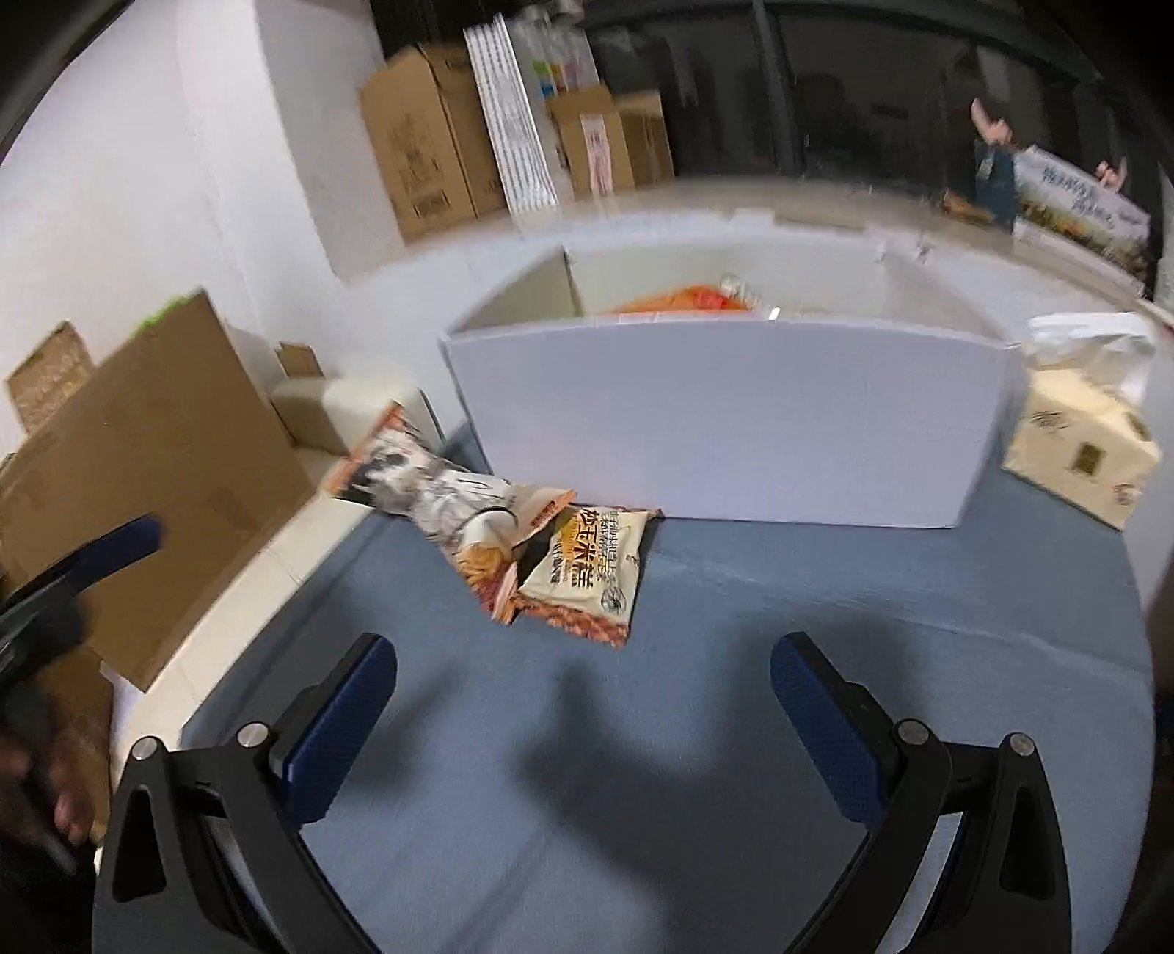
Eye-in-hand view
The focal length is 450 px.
I need the white box near column 853, row 409 at the small yellow rice-cake snack packet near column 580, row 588. Do I move it left or right in the picture? Left
Is the small yellow rice-cake snack packet more than 9 centimetres wide? True or false? False
Picture-wise, does getting the white box near column 853, row 409 to the small yellow rice-cake snack packet require moving it down or up? Down
